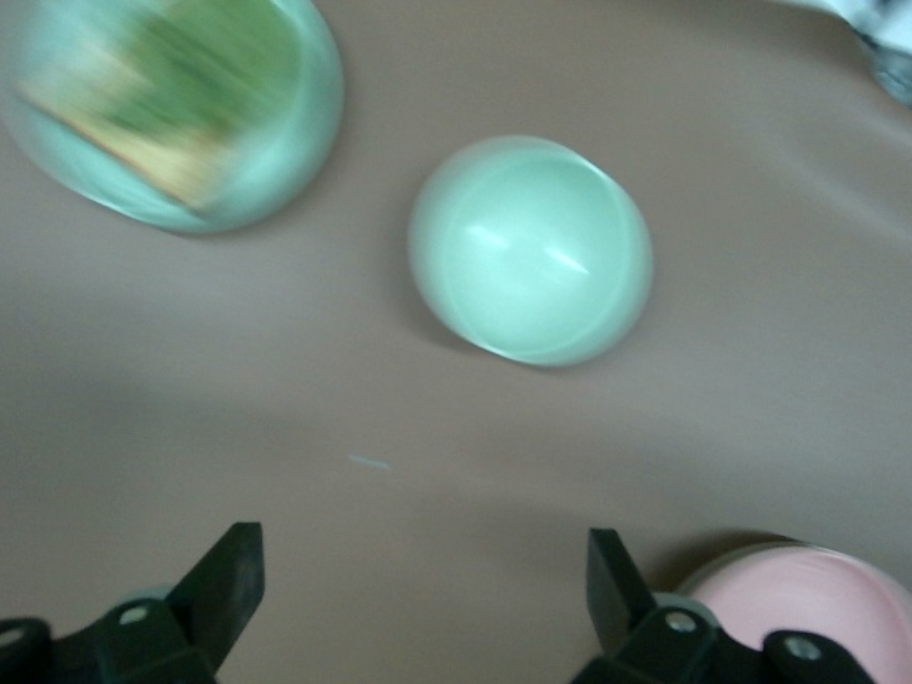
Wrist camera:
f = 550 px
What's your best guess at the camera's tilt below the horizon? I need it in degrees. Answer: ~88°
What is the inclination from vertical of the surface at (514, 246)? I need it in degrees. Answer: ~82°
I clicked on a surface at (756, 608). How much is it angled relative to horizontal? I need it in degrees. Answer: ~14°
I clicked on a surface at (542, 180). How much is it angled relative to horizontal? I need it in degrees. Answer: ~35°
